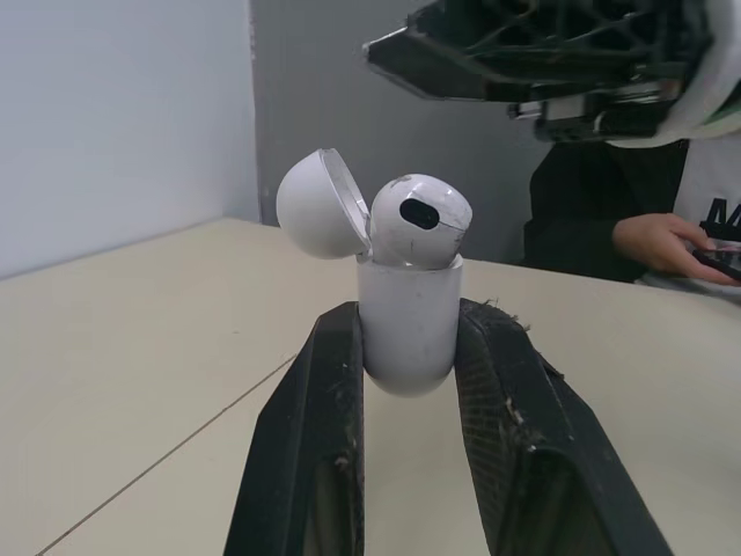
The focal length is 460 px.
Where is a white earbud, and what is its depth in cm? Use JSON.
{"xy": [420, 217], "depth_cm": 7.5}
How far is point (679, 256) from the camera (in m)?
0.628
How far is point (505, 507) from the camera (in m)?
0.064
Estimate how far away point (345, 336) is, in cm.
8.0
